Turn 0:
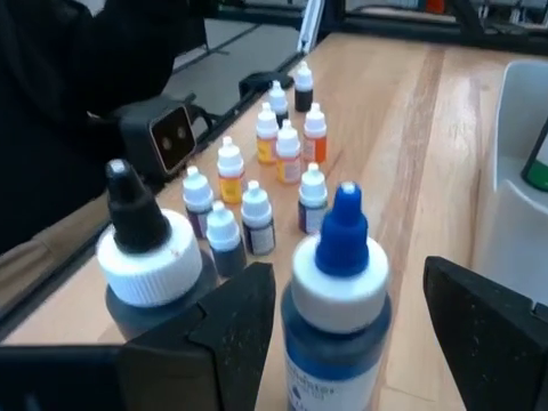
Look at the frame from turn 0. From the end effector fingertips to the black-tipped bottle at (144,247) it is 59 millimeters.
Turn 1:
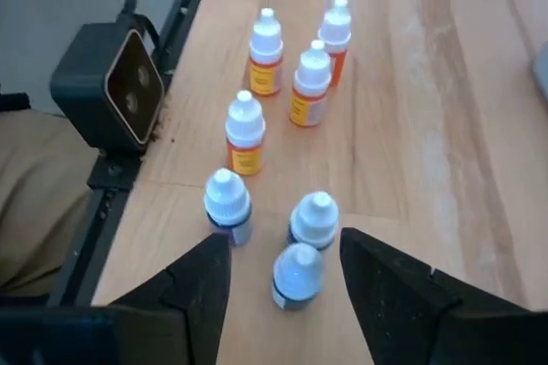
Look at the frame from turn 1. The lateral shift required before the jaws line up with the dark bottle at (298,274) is 3 millimeters to the right.
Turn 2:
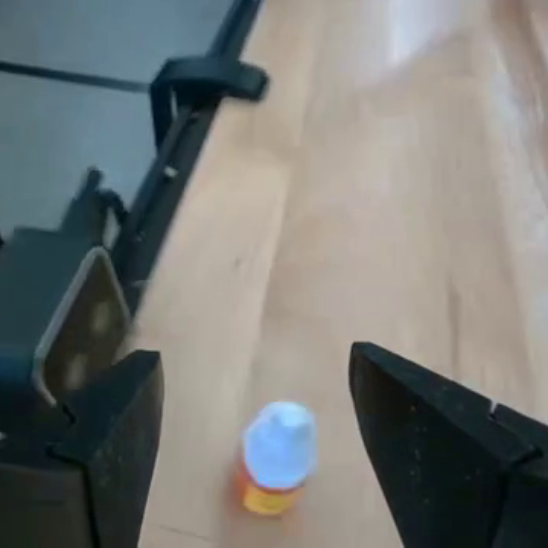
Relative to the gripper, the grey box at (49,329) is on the left.
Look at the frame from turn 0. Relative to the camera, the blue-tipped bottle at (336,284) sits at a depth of 96 millimeters.
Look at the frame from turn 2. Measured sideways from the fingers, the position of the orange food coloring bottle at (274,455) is 4 millimeters to the right.
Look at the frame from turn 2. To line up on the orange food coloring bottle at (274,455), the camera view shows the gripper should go down.
